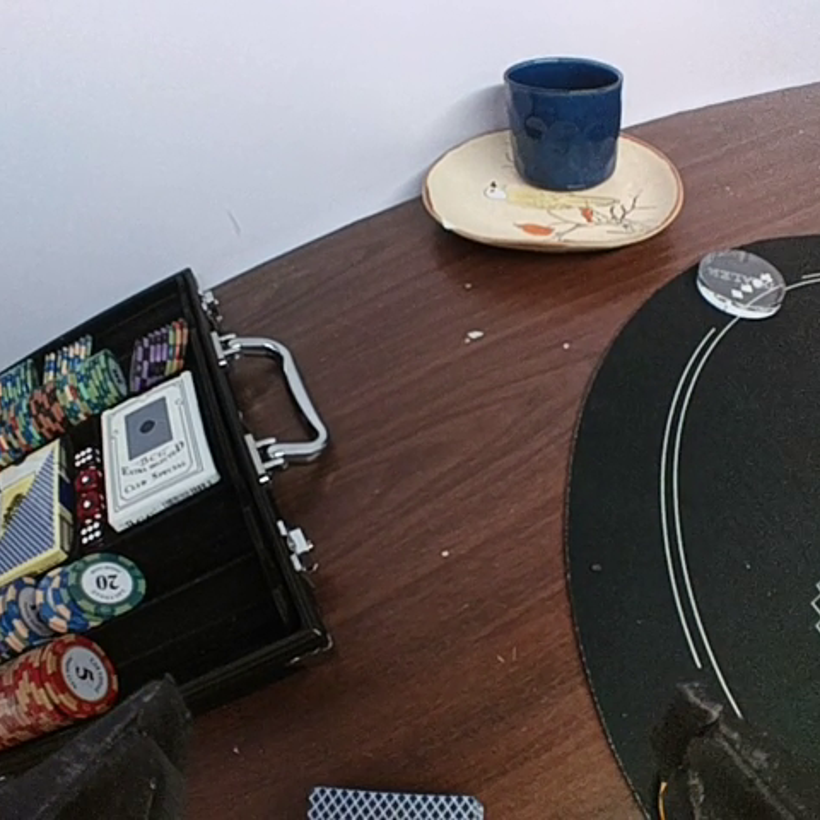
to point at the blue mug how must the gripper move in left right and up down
9.5cm to the right, 15.1cm up.
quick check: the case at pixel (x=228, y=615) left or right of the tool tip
Left.
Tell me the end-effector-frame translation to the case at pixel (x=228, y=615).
8.9cm to the left, 9.4cm down, 12.5cm forward.
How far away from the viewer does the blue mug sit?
34.1cm.
